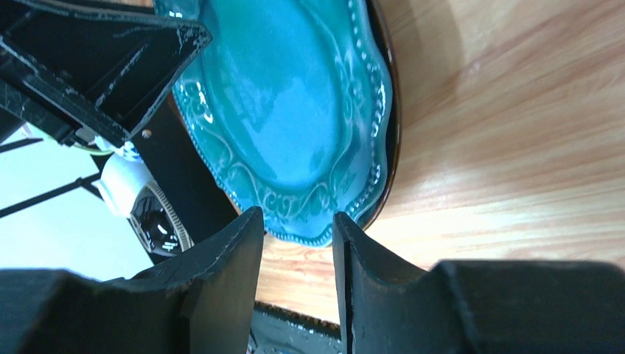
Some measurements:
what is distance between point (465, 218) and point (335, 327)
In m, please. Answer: 0.213 meters or so.
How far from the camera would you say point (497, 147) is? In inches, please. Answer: It's 5.2 inches away.
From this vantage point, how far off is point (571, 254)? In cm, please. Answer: About 12.7 centimeters.
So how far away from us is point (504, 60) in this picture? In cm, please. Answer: I'd say 11.7 centimeters.
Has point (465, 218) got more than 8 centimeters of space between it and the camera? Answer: yes
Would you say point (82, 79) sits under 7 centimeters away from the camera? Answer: no
